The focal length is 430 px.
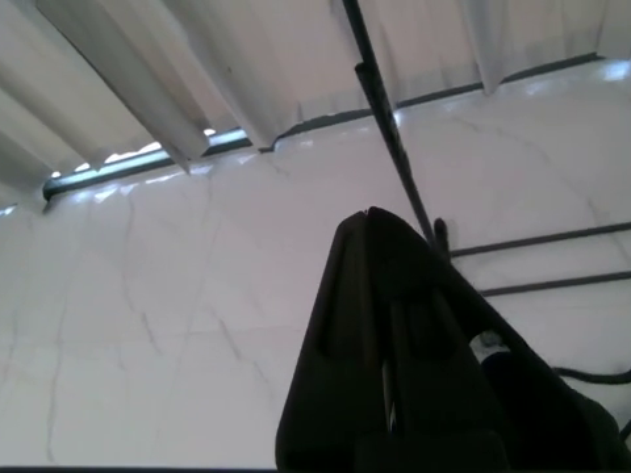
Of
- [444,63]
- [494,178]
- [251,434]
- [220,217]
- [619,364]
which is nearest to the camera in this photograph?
[619,364]

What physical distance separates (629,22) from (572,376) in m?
1.127

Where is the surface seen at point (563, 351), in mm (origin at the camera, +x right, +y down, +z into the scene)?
(602, 280, 999)

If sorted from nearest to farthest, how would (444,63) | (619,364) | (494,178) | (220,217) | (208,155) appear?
(619,364) < (494,178) < (444,63) < (220,217) < (208,155)

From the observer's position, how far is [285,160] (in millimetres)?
1829

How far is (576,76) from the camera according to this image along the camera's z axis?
4.735 ft

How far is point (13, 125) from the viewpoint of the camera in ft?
6.831

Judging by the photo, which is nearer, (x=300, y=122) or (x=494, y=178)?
(x=494, y=178)

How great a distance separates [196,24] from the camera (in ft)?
4.849

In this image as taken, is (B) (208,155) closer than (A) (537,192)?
No

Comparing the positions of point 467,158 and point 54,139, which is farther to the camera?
point 54,139

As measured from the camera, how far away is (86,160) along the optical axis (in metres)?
2.242

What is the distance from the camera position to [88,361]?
5.330 ft

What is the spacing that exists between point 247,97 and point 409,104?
2.133ft

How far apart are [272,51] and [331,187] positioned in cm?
55.6

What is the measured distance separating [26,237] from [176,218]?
1.033 m

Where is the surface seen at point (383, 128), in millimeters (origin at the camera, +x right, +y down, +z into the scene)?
(125, -197, 772)

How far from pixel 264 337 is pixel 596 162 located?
115.4 cm

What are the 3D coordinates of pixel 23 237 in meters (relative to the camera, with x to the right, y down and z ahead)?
(-1.581, 0.004, 2.345)

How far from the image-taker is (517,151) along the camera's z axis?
137.5cm

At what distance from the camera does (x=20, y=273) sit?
2.147 meters

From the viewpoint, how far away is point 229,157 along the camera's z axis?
6.578 feet

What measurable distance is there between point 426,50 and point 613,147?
0.708 meters
